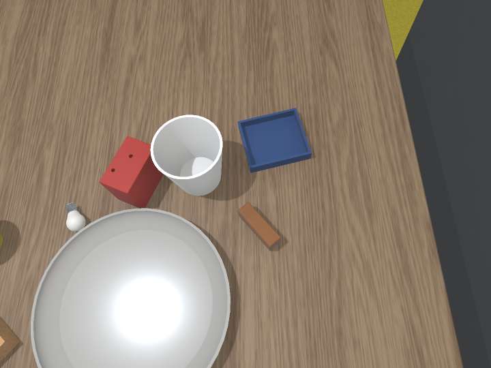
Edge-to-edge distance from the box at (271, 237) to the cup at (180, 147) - 44 mm
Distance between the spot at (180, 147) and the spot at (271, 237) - 157 mm
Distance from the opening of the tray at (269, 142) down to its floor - 12 mm
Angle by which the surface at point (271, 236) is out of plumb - 90°
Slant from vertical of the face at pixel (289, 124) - 90°
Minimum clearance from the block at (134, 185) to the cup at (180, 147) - 9 mm
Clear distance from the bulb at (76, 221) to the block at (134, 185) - 45 mm
